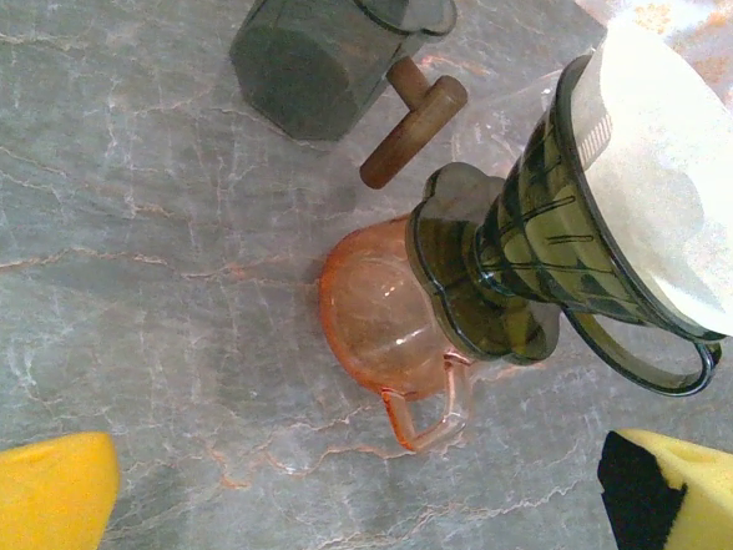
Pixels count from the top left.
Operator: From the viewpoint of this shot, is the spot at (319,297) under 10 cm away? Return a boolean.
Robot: False
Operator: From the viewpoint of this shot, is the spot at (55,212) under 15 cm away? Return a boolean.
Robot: False
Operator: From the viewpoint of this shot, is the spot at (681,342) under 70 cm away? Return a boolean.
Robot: True
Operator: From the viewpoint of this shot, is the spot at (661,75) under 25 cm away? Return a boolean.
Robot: True
